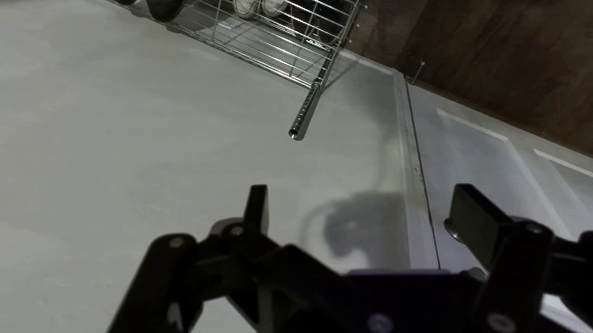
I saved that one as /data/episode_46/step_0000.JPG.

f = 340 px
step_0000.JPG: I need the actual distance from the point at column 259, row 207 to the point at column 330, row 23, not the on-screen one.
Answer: Estimated: 129.4 centimetres.
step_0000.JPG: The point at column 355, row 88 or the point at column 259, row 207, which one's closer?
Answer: Closer: the point at column 259, row 207
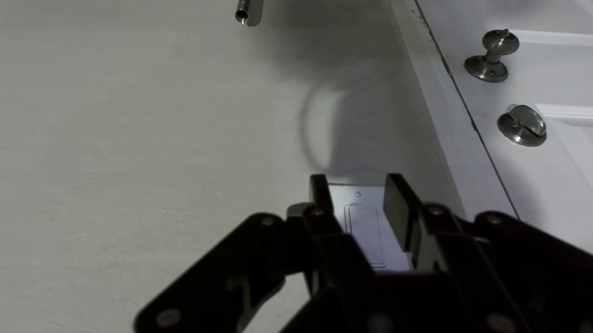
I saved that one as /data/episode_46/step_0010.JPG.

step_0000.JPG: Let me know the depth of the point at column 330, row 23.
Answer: Approximately 129.1 centimetres.
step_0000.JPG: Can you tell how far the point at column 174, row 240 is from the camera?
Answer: I'd estimate 10.7 centimetres.
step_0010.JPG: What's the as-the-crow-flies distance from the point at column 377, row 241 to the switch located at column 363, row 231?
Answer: Around 1.6 centimetres.
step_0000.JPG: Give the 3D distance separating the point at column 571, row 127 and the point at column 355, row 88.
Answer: Approximately 99.5 centimetres.
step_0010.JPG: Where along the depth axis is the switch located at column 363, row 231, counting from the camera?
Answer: About 33.4 centimetres.
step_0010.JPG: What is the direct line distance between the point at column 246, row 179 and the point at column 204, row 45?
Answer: ~29.2 centimetres
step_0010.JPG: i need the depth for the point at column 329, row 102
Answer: Estimated at 47.3 centimetres.
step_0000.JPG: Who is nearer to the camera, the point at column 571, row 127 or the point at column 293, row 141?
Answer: The point at column 293, row 141 is closer.
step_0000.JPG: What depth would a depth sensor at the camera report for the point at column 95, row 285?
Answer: Estimated at 39.0 centimetres.
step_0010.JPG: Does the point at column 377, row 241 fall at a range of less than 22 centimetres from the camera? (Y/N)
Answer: N
